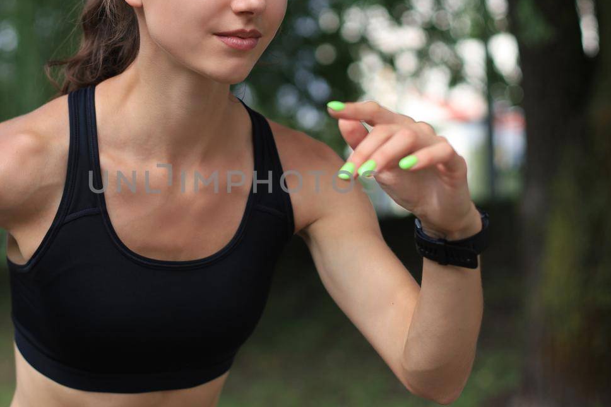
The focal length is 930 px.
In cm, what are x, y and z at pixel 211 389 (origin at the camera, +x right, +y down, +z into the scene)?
(-19, 38, 190)

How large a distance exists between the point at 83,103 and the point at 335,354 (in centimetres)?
599

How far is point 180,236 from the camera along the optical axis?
1759 millimetres

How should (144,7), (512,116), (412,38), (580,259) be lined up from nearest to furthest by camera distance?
(144,7) < (580,259) < (412,38) < (512,116)

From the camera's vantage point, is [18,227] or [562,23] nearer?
[18,227]

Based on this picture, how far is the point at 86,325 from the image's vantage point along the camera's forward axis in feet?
5.59

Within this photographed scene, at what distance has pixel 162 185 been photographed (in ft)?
5.80

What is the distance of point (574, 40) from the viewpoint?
5254 mm

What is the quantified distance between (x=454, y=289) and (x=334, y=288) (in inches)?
14.2

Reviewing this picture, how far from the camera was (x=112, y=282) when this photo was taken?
5.57 feet

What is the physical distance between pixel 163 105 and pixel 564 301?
3.96 m

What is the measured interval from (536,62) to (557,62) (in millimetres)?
112

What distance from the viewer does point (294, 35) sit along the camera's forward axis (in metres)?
6.84

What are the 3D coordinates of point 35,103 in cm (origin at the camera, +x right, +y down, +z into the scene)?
(-162, -60, 545)

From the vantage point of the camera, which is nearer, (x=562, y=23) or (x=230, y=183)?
(x=230, y=183)

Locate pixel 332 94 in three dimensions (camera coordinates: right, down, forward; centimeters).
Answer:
(20, -83, 711)

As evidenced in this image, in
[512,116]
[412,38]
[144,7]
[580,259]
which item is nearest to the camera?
[144,7]

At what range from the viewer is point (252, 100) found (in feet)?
21.3

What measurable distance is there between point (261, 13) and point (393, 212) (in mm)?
8367

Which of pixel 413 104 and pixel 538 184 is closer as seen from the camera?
pixel 538 184

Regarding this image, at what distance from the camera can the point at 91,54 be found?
1940mm

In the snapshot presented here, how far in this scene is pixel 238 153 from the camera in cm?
186

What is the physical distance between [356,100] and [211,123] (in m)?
5.68
